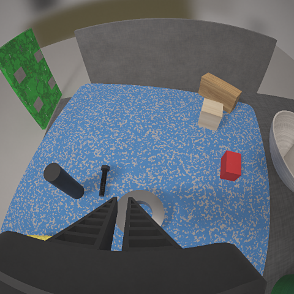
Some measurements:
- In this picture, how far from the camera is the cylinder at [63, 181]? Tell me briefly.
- Measured from the camera, the cylinder at [63, 181] is 15.7 cm away.
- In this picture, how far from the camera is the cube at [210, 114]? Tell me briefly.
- Measured from the camera, the cube at [210, 114] is 23.9 cm away.
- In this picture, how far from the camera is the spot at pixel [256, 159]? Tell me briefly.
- Measured from the camera, the spot at pixel [256, 159] is 22.8 cm away.
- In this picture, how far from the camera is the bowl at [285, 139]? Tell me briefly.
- Measured from the camera, the bowl at [285, 139] is 23.4 cm away.
